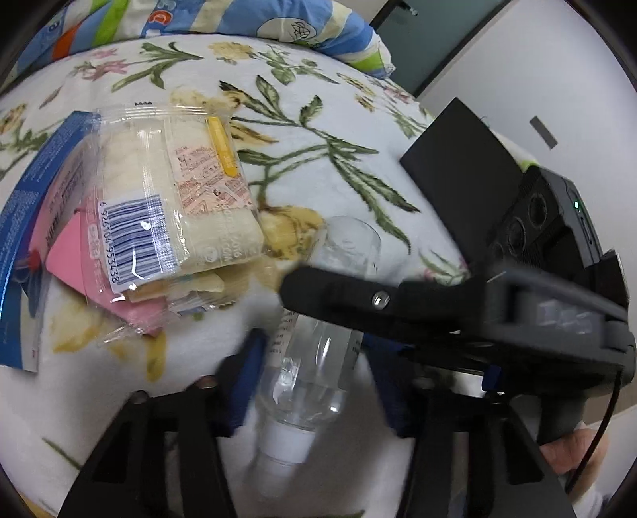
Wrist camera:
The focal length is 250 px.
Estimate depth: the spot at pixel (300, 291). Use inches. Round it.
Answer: Estimated at 3 in.
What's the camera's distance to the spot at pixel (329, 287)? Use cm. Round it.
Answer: 8 cm, roughly.
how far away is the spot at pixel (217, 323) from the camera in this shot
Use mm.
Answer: That's 103 mm.
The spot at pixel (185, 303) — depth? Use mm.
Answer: Maybe 86 mm.
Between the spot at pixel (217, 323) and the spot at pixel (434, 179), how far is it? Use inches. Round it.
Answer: Around 10 in.
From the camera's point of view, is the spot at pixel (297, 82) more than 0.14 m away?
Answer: Yes.
